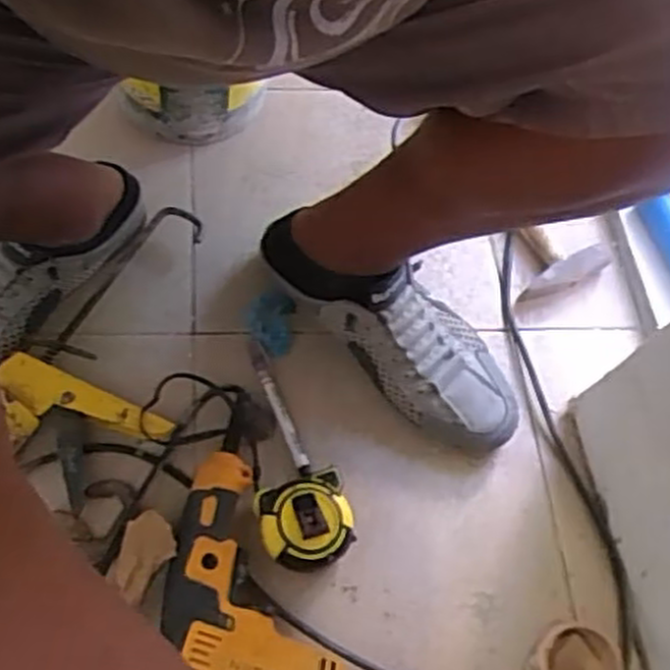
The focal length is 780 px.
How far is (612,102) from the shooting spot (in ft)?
1.385

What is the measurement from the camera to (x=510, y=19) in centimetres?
43.0

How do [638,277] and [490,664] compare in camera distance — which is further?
[638,277]

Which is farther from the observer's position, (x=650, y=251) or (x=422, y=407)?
(x=650, y=251)

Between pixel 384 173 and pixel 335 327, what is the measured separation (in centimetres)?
14.4

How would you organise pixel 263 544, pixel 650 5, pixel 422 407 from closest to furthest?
pixel 650 5 → pixel 263 544 → pixel 422 407

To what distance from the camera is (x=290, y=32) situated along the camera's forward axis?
1.053ft

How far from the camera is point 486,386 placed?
679mm

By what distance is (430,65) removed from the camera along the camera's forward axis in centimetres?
46.1

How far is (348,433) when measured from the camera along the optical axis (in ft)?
2.243

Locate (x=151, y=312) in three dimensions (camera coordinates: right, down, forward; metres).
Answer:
(-0.163, -0.020, 0.681)

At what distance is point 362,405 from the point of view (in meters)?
0.698

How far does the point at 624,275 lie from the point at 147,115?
493mm

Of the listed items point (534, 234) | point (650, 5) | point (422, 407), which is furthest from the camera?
point (534, 234)

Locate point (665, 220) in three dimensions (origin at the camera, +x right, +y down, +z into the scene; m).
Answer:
(0.309, -0.110, 0.776)

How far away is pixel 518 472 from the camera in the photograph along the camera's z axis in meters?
0.694

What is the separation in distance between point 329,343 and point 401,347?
0.089m

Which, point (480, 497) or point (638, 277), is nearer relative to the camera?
point (480, 497)

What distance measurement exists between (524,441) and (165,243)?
0.367 metres

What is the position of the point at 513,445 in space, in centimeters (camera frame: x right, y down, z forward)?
(15.1, 9.4, 70.4)

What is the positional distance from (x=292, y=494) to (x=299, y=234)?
216 mm

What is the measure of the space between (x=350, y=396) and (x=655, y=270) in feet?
1.058

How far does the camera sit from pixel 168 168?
0.759 m
